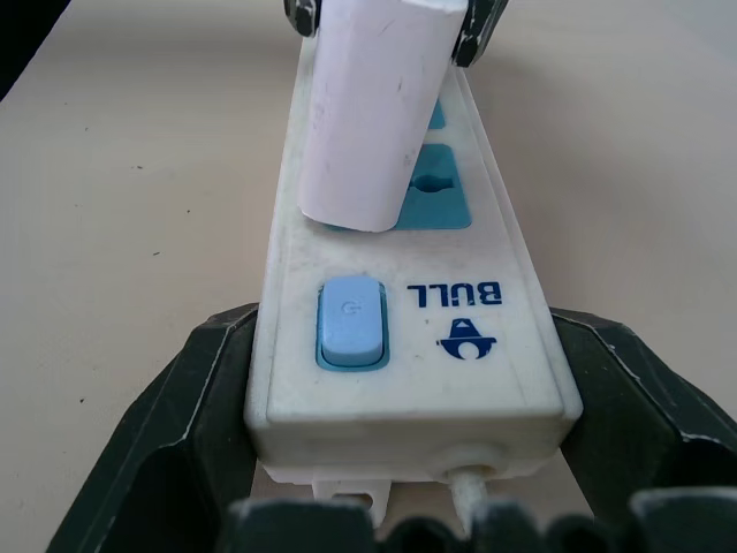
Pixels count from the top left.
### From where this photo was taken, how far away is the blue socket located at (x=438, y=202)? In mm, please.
103

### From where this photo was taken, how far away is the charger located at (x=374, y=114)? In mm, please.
79

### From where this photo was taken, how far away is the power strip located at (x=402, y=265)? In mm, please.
90

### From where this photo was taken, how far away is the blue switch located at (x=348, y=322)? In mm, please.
78

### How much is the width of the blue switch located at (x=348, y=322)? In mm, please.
11

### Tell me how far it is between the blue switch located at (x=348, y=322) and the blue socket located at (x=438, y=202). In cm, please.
4.0

